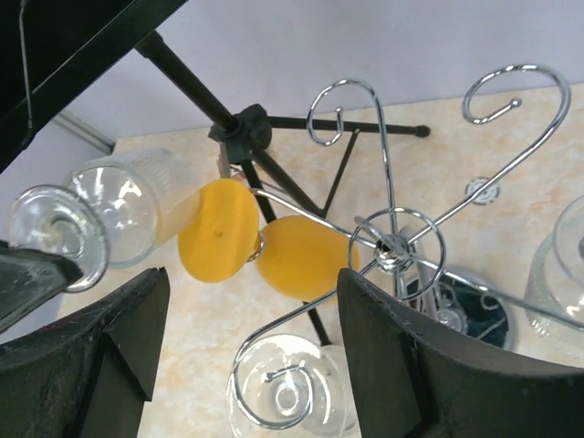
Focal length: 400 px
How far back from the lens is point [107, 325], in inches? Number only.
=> 3
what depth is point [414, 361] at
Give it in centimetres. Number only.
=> 8
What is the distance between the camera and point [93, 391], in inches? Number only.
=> 3
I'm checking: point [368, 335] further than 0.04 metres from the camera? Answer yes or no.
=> yes
